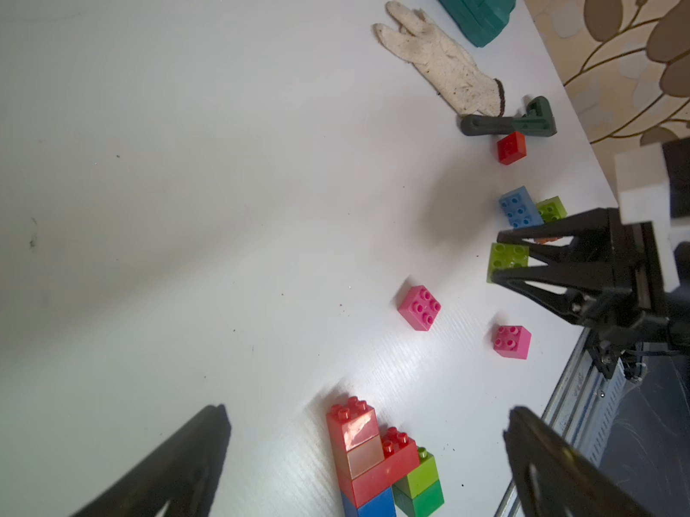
Q: To separate the pink brick near (418, 309) from the gripper, is it good advice to move the pink brick near (418, 309) toward the camera image's right? Return JSON.
A: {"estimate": "yes"}
Q: Relative to the gripper, which way, left or right in the camera view, is the lime brick near (421, 478)'s sideways misalignment? Return JSON.
A: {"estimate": "right"}
